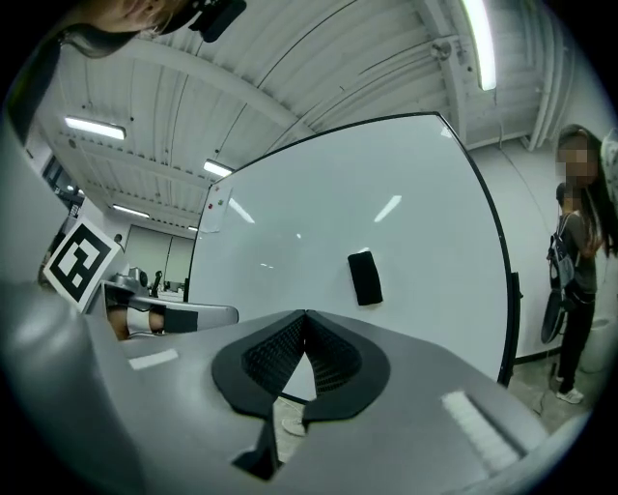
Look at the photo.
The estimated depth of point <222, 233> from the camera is 519 millimeters.
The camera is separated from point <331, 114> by 1255 millimeters.
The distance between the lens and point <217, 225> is 547 millimeters.
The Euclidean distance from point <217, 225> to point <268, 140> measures 1603 millimeters.
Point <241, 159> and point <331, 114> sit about 1370 millimeters from each other.
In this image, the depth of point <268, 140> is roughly 1570 millimeters.
